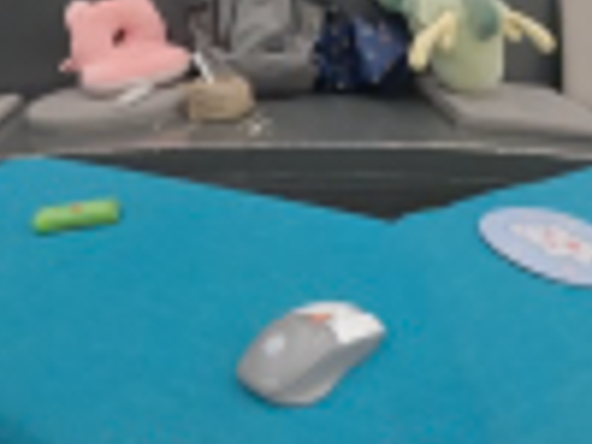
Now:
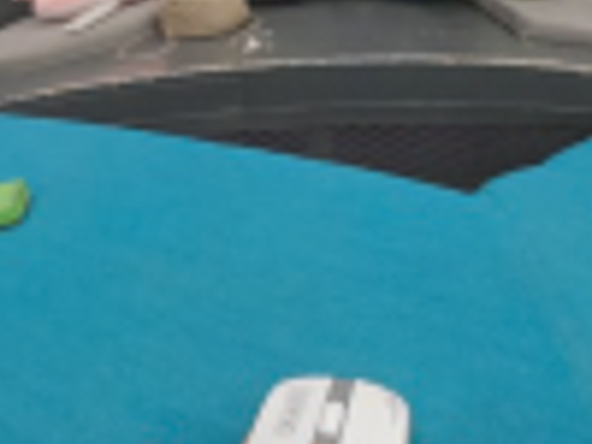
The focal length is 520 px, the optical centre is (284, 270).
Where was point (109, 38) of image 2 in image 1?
[146, 114]
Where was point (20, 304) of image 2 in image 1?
[127, 259]
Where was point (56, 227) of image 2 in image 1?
[140, 226]
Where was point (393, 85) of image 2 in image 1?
[355, 163]
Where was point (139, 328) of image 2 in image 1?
[201, 269]
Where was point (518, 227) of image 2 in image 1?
[412, 235]
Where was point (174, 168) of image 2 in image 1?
[211, 201]
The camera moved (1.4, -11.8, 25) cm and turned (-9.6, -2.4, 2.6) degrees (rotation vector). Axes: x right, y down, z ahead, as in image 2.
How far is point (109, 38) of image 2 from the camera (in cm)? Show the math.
Match in image 1: (146, 114)
Lens distortion: too large to triangulate
Estimated depth ≈ 74.7 cm
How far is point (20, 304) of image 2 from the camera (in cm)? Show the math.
Match in image 1: (127, 259)
Lens distortion: too large to triangulate
Estimated depth ≈ 29.4 cm
